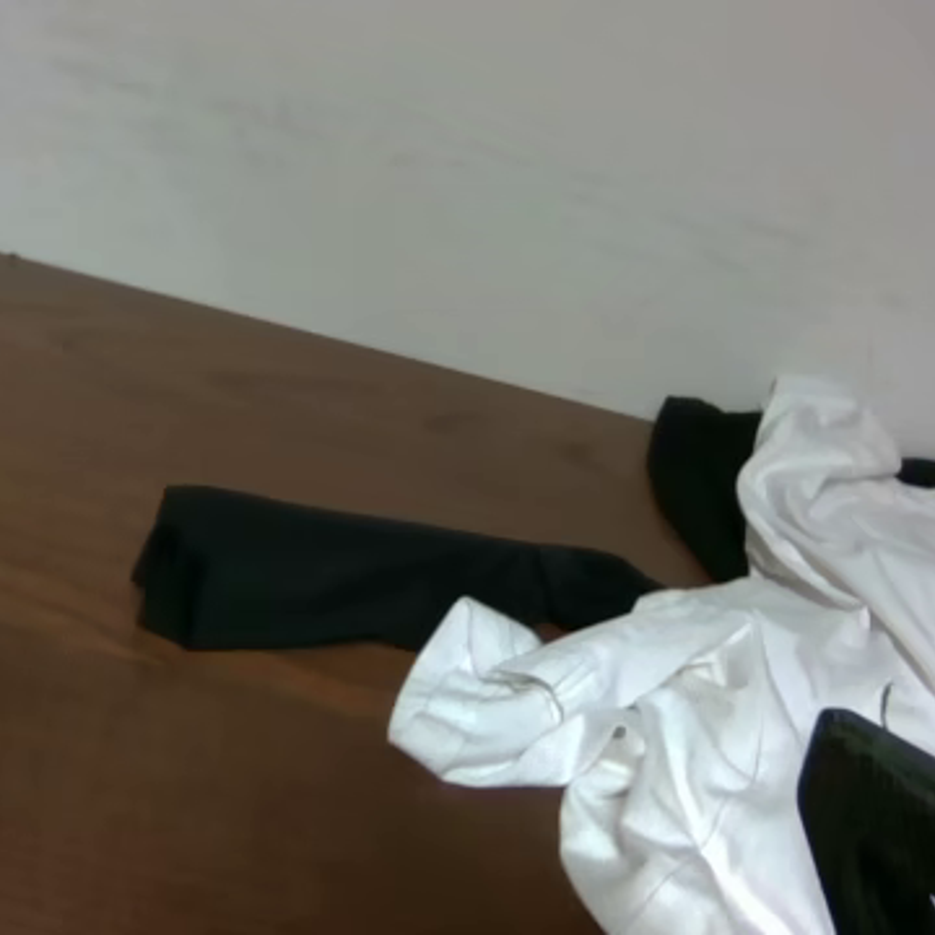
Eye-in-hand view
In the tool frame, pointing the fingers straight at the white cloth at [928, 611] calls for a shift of 23.8 cm to the right and 14.2 cm down.
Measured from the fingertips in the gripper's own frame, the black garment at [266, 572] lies 5.1 cm to the left, 11.5 cm down and 22.6 cm forward.
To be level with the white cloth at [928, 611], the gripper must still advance 23.9 cm.
